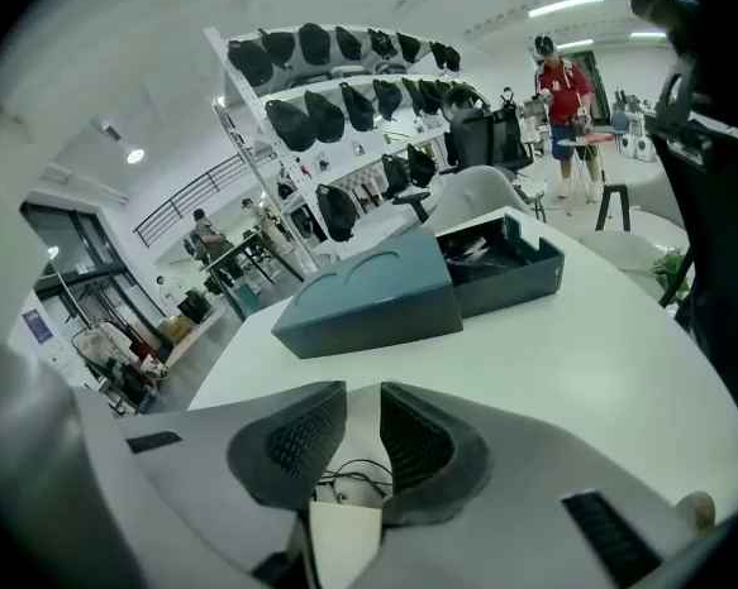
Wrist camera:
Which object has the greater depth, the case at (x=375, y=297) or point (x=208, y=343)? point (x=208, y=343)
How far away does point (x=365, y=281) sit from the point where this was shot (centimeters)? 24 centimeters
Depth to point (x=225, y=362), please. Measure in centimeters. 42 centimeters
in the picture how much farther away point (x=393, y=352) is than point (x=500, y=379)
Measure in centimeters. 8 centimeters
